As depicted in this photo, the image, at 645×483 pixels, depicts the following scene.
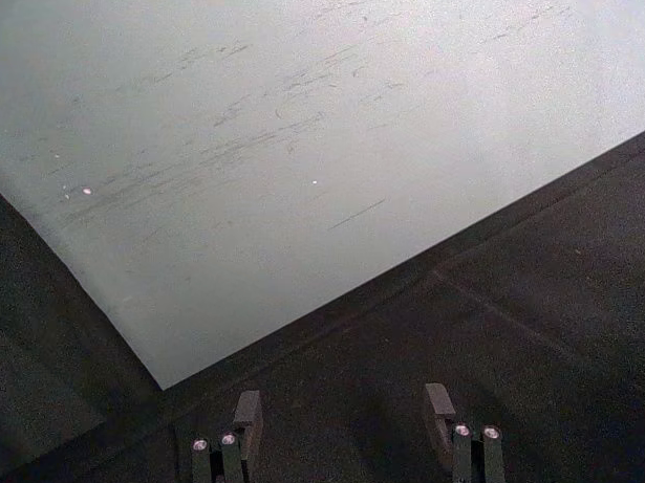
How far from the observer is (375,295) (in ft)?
1.36

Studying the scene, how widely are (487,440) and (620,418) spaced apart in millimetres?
160

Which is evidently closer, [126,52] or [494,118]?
[126,52]

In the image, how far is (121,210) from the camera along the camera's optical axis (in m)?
0.62

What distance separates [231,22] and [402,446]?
1.930ft

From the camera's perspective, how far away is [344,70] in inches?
26.28

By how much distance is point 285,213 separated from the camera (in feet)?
2.31

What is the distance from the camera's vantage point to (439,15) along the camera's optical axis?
0.69 meters

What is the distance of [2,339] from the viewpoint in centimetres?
52.4

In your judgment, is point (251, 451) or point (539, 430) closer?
point (251, 451)

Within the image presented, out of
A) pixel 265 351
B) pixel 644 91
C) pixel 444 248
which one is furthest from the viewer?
pixel 644 91

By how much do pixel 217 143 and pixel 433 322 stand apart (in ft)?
1.46

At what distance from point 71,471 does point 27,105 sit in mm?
461

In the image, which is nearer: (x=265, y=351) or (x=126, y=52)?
(x=265, y=351)

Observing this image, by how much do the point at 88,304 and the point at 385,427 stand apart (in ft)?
1.64

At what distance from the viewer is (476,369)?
298 millimetres

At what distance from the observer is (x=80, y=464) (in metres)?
0.36

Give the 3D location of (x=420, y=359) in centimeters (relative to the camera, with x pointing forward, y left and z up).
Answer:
(32.1, -7.6, -9.2)

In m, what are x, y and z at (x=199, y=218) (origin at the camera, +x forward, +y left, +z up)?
(0.662, 0.196, 0.037)

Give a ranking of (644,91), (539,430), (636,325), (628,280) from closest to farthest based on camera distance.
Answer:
(539,430), (636,325), (628,280), (644,91)

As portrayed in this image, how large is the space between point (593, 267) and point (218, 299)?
1.812ft

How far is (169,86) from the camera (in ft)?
1.95

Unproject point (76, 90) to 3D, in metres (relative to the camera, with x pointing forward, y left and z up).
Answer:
(0.560, 0.336, 0.206)
